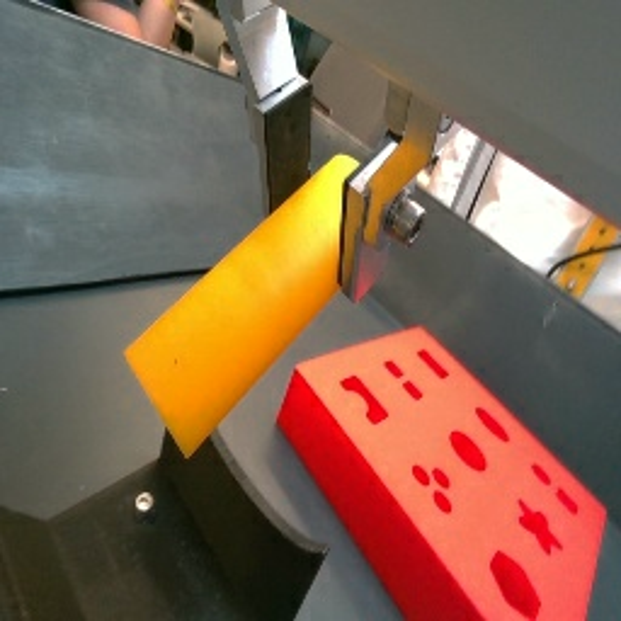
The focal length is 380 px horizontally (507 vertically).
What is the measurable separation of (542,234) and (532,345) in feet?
0.467

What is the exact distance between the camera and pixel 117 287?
0.375 m

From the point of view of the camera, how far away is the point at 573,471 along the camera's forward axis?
47.0cm

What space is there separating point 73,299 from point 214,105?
0.909 ft

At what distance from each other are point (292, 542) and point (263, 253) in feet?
0.393

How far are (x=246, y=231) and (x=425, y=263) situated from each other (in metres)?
0.272

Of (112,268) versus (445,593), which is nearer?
(445,593)

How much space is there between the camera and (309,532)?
277 mm

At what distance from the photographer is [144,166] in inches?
16.25

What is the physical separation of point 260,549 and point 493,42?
0.202 meters

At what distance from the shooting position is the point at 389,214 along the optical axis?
11.4cm

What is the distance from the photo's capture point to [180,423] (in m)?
0.113

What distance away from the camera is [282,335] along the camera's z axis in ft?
0.419

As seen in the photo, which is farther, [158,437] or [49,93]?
[49,93]

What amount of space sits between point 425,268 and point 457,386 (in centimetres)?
19.9

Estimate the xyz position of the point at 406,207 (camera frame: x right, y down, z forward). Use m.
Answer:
(0.031, -0.023, 0.113)

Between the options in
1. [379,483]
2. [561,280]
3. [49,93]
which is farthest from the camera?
[561,280]

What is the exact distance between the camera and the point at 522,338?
0.505 metres

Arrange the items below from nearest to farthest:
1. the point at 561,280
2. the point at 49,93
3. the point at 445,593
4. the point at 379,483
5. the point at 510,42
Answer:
the point at 510,42, the point at 445,593, the point at 379,483, the point at 49,93, the point at 561,280

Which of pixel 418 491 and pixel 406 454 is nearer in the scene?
pixel 418 491

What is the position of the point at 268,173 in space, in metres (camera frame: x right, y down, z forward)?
(-0.013, -0.038, 0.139)

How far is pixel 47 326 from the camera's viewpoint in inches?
12.01

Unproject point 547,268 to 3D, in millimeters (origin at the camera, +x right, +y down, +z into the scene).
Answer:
(353, -46, 545)
